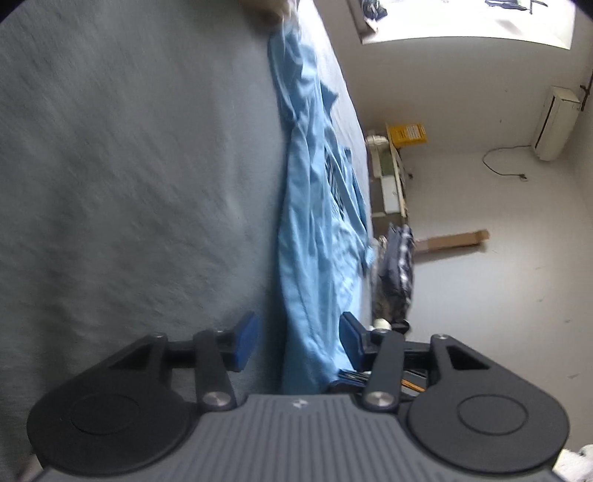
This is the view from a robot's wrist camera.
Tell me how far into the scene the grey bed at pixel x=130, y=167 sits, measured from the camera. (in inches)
4.3
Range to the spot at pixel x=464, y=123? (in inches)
77.1
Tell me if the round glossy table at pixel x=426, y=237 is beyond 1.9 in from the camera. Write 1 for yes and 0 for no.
not in frame
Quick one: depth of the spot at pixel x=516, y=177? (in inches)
78.1
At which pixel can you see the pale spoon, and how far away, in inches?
not in view
